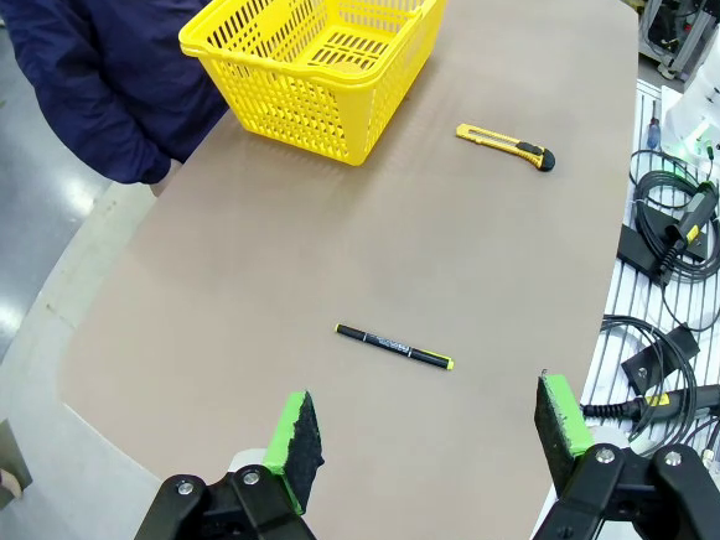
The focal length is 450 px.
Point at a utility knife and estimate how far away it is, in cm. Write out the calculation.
Pixel: (503, 145)
Edges: (458, 125), (554, 164)
Apparent size = √((554 - 458)² + (164 - 125)²) = 104 px
Actual size ≈ 14.5 cm
Distance from the camera = focal length · actual size / apparent size = 450 · 14.5 / 104 = 62.7 cm
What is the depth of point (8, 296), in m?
1.412
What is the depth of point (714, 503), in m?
0.067
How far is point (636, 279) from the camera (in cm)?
68.7
